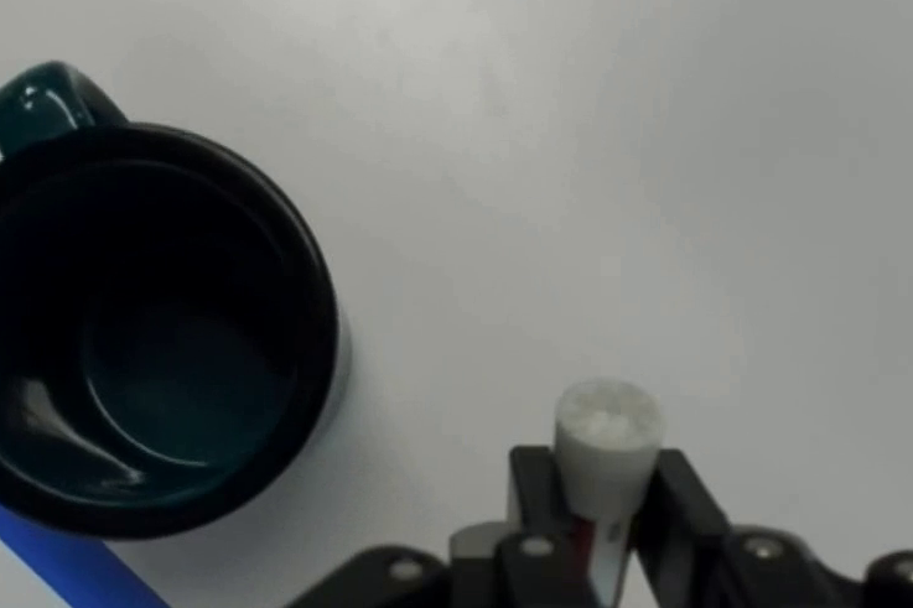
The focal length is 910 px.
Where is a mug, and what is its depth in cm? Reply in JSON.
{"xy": [125, 332], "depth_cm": 30.3}
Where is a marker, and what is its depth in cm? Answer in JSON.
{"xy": [608, 461], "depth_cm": 15.8}
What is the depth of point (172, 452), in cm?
30.3
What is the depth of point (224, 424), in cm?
30.3
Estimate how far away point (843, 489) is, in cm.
31.4
